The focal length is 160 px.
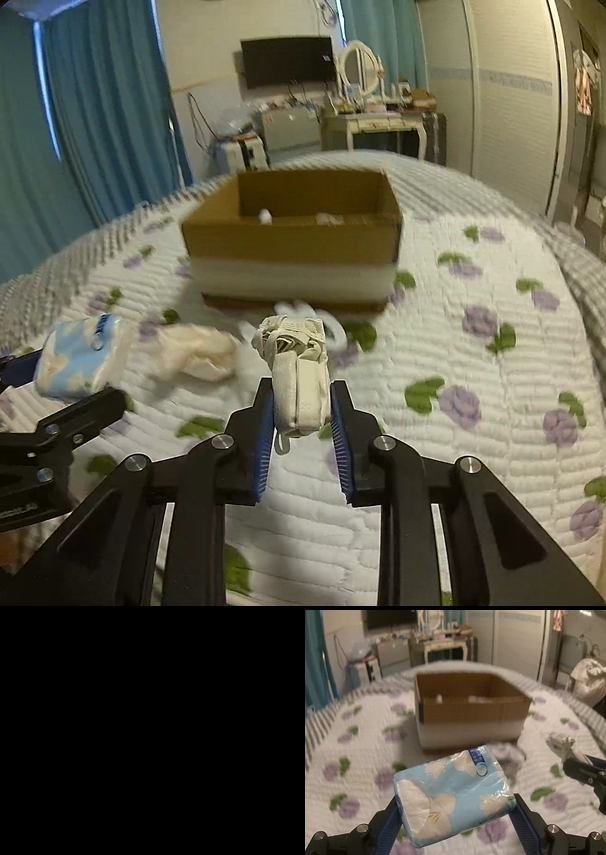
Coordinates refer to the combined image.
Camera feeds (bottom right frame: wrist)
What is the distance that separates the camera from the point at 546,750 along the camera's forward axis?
0.318m

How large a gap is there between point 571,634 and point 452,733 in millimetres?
3457

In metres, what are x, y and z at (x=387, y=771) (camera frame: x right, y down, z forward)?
(-0.128, 0.069, 0.280)

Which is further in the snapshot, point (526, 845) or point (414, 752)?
point (414, 752)

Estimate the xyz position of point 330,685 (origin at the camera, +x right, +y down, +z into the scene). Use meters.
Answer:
(-1.523, -0.632, 1.536)

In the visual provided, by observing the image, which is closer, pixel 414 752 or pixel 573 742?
pixel 573 742

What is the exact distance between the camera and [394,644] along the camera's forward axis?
5.293 ft

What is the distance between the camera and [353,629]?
1.411 m

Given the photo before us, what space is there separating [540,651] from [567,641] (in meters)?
1.224

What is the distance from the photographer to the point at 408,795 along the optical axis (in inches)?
3.61

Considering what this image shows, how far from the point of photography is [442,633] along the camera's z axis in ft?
6.805

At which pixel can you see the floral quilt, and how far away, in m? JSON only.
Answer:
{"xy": [326, 786], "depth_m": 0.236}

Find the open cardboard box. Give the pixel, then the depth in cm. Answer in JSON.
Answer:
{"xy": [471, 702], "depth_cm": 25.4}

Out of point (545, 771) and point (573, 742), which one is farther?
point (545, 771)

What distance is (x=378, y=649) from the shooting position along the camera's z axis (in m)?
1.491

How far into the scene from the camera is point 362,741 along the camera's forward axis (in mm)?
329

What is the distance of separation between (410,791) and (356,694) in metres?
0.541

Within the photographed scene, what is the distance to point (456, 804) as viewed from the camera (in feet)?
0.297

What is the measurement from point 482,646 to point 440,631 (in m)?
0.774
